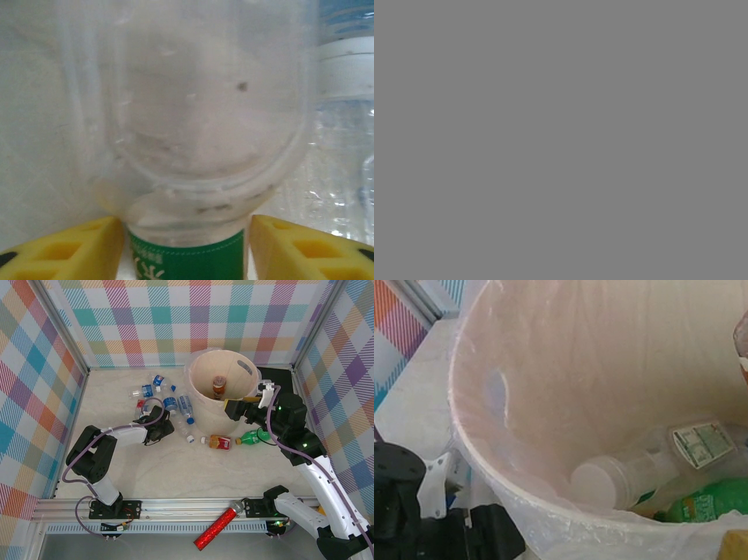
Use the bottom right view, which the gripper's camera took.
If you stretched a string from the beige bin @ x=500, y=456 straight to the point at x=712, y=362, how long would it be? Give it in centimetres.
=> 27.3 centimetres
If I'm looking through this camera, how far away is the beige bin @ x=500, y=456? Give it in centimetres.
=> 20.3 centimetres
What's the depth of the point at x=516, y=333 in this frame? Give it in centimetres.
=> 30.2 centimetres
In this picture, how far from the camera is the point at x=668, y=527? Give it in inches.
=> 5.6 inches
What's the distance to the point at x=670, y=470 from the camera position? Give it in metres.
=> 0.350 metres
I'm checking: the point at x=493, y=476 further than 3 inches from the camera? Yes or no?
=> yes
